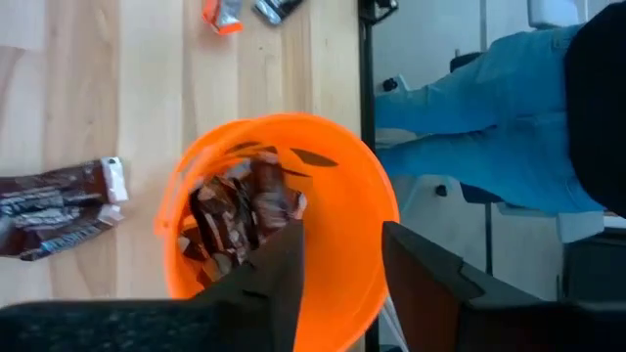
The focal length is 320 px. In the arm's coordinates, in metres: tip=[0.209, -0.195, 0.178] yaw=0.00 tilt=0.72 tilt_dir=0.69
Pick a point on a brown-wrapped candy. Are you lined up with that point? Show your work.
Brown-wrapped candy: pixel (235, 210)
Where the gripper would land if lowered straight down: (224, 220)
Gap right in the image: about 0.009 m
Gap up in the image: about 0.007 m
Image right, in the arm's axes = (cos(yaw), sin(yaw)) = (cos(0.00), sin(0.00)) = (1.000, 0.000)
Image up, in the arm's axes = (-sin(yaw), cos(yaw)) = (0.000, 1.000)
Move = gap right * image right + gap up * image up = 0.009 * (1.000, 0.000) + 0.007 * (0.000, 1.000) = (0.009, 0.007) m
Target = tip + move = (0.209, -0.195) + (0.009, 0.007) = (0.218, -0.188) m
Distance to move = sqrt(0.009^2 + 0.007^2) = 0.011 m
Lined up (within 0.02 m)? 0.011 < 0.02, so yes
